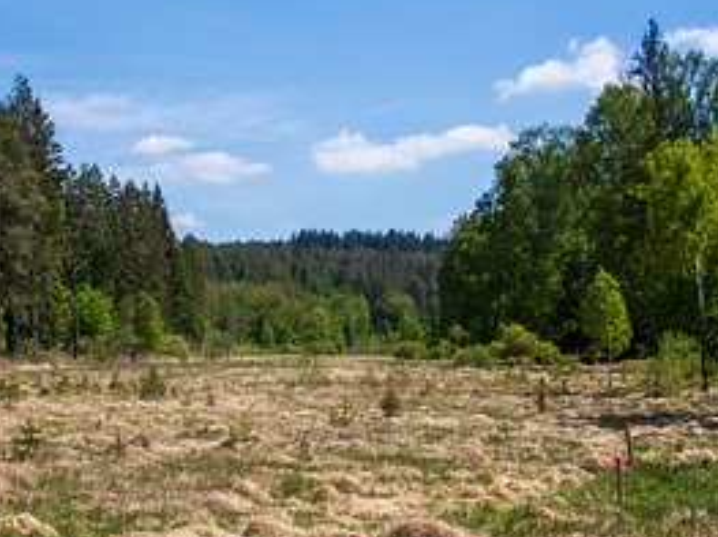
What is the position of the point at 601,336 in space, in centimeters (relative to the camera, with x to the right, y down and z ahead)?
(1111, 323, 4923)

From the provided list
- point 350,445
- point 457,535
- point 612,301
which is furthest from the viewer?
point 612,301

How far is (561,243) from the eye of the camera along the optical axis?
74523mm

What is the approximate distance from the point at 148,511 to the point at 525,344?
49101 millimetres

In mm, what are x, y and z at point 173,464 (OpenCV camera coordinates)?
(-4097, 4342, 21754)

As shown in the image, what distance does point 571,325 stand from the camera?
240ft

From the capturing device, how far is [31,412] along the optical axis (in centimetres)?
3085

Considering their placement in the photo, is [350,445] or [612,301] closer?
[350,445]

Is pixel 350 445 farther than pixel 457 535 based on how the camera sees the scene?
Yes

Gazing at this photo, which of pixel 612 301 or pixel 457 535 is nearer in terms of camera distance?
pixel 457 535

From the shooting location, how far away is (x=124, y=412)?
31.8m

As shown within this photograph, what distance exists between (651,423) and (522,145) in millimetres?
49522

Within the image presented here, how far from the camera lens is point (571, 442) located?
2636 cm

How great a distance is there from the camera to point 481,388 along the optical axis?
1756 inches

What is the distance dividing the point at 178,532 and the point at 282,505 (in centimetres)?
362

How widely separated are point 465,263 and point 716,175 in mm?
40951

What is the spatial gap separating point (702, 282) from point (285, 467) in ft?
86.2

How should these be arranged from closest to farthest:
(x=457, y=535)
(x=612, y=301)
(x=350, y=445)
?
(x=457, y=535), (x=350, y=445), (x=612, y=301)

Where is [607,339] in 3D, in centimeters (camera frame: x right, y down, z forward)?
(1129, 334, 4897)

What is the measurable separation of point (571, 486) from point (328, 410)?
49.9 ft

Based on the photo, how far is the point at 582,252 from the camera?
2922 inches

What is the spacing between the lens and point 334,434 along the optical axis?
2805cm

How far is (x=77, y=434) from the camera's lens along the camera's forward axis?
25.8 metres
